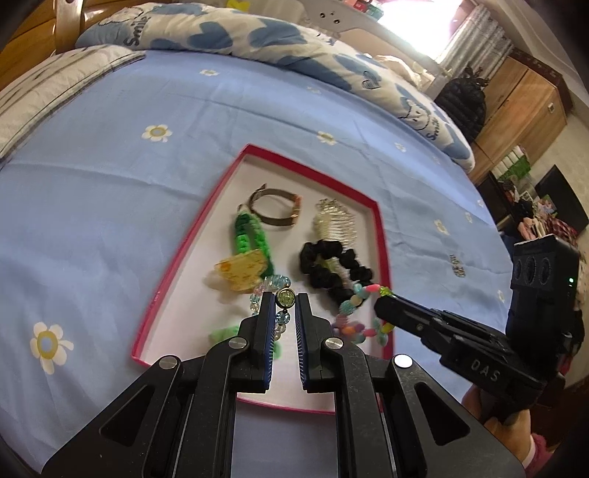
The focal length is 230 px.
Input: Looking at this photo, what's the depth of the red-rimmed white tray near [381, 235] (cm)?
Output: 28.7 cm
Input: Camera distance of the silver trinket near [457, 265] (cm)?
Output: 38.8 cm
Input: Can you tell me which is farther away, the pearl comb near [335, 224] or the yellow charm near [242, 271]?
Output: the pearl comb
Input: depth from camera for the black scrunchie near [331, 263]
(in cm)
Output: 23.4 cm
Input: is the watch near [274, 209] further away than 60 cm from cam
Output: no
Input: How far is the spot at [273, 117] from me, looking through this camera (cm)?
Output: 39.8 cm
